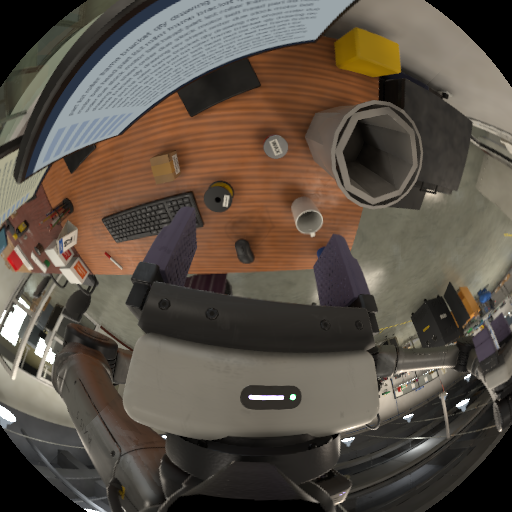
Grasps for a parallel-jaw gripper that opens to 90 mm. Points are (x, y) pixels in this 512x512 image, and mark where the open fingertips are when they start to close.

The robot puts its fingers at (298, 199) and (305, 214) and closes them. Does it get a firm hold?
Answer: Yes

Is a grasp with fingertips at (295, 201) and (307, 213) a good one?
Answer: Yes

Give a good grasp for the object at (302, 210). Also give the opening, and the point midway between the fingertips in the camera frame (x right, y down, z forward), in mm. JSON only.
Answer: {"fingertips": [[290, 213], [318, 206]], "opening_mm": 83, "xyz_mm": [138, -131, 499]}

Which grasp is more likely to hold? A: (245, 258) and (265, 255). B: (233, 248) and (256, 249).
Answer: B

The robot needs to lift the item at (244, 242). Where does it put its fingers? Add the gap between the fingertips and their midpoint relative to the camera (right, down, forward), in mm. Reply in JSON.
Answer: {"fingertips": [[234, 251], [255, 248]], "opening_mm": 77, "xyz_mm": [-41, -23, 676]}

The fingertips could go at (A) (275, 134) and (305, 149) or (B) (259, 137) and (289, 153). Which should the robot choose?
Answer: B

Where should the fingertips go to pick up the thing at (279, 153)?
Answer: [[261, 153], [288, 138]]

